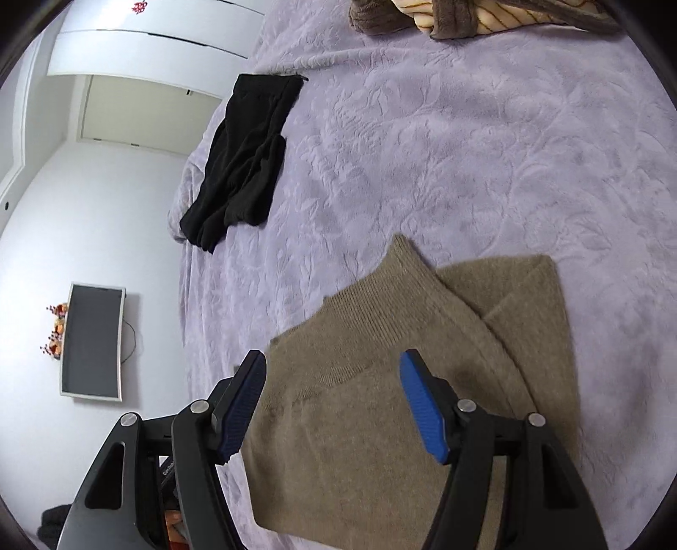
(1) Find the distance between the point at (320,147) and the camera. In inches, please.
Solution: Around 12.5 inches
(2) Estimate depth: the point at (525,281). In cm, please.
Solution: Around 12.8 centimeters
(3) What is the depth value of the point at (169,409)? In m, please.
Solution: Around 1.205 meters
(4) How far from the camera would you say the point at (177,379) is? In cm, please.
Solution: Around 134.2 centimeters
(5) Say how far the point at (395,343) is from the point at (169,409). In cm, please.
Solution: Around 159.3 centimeters
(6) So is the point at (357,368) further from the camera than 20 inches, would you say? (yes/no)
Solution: No
